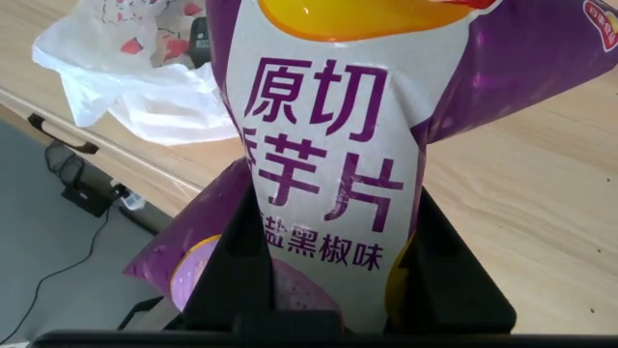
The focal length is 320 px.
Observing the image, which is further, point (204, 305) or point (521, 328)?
point (521, 328)

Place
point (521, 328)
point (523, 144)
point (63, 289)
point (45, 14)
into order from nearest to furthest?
point (521, 328)
point (523, 144)
point (45, 14)
point (63, 289)

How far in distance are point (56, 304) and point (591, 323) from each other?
1467 mm

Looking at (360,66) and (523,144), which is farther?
(523,144)

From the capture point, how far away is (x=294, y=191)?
0.073 metres

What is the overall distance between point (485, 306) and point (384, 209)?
1.15 inches

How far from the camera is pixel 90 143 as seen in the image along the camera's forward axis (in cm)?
38.5

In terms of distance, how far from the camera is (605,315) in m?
0.293

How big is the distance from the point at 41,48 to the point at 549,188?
55.2 cm

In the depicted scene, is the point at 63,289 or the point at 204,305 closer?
the point at 204,305

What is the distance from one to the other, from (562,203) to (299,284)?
38.2 cm

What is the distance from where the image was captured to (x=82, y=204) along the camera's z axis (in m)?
1.266

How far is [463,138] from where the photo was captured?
367mm

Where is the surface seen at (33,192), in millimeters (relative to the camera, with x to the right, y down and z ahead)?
(-1142, 80, 1313)

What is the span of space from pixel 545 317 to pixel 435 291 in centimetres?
31.6

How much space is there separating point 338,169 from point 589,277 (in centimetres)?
37.5

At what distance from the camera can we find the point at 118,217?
1.260 metres

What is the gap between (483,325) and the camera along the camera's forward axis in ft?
0.207

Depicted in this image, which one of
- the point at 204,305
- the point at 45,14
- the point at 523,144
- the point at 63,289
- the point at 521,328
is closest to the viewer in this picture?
the point at 204,305

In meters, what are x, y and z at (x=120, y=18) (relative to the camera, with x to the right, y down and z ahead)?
(-0.228, -0.191, 0.385)

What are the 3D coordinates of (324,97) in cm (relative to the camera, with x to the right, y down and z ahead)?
(0.4, -1.7, 6.9)

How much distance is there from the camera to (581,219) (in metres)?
0.329

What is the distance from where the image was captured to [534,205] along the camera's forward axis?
336 millimetres
